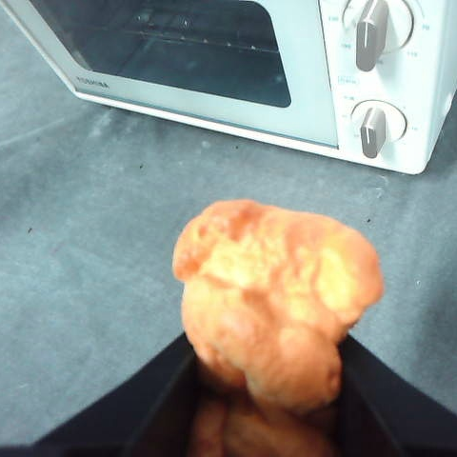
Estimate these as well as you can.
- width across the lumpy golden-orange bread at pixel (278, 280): 3.8 cm
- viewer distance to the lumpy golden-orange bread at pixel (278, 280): 8.9 cm
